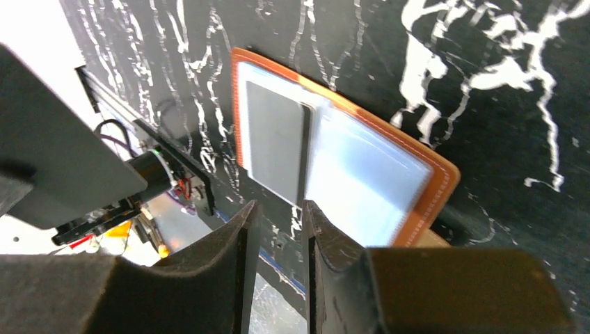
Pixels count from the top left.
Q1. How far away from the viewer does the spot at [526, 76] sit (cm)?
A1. 10.3 cm

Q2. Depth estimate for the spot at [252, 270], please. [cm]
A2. 12.4 cm

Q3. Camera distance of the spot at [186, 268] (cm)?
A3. 6.3 cm

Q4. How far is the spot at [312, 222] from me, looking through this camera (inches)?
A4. 4.3 in

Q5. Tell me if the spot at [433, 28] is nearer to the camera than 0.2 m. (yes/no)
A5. Yes

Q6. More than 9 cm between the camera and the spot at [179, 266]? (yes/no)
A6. No

